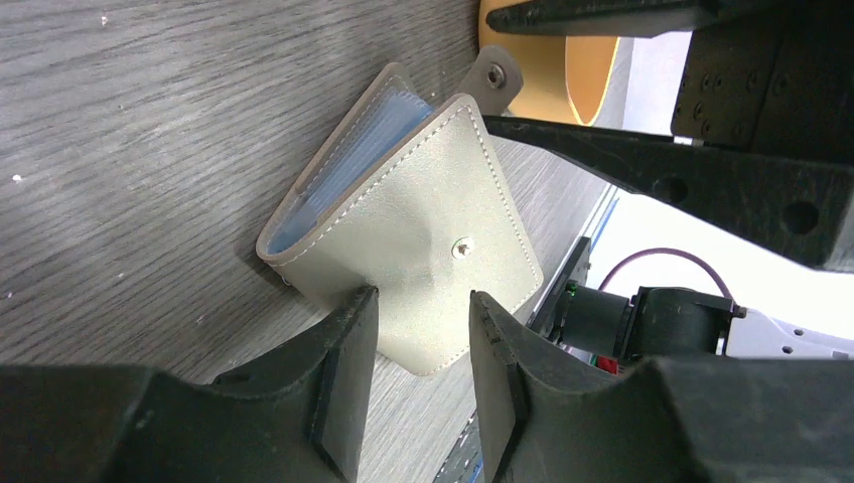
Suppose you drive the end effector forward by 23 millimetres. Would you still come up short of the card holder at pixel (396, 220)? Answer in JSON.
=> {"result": false}
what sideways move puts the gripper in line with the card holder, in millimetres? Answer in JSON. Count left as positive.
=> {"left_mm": 7}
